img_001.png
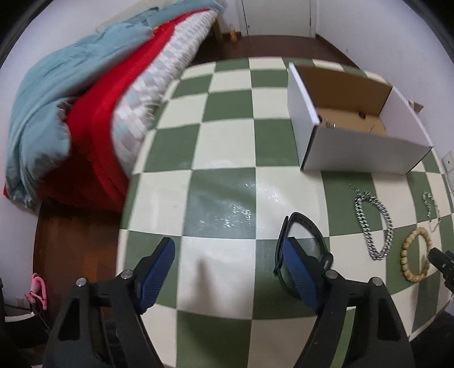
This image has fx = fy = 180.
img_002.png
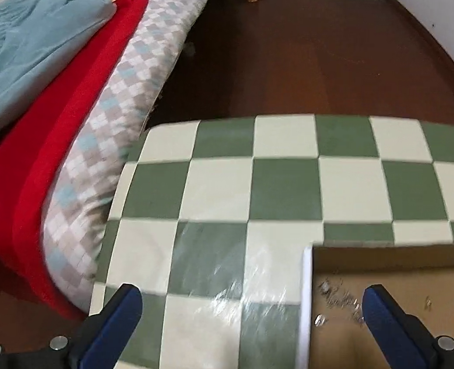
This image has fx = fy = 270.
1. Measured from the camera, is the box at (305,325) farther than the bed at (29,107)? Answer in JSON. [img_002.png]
{"answer": false}
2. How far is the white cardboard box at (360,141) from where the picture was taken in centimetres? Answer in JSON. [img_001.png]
{"answer_cm": 11.9}
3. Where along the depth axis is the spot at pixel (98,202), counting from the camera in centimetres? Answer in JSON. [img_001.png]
{"answer_cm": 44.6}
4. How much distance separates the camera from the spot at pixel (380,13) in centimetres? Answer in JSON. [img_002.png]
{"answer_cm": 132.7}
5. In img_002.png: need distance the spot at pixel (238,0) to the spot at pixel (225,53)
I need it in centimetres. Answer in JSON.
{"answer_cm": 85.5}
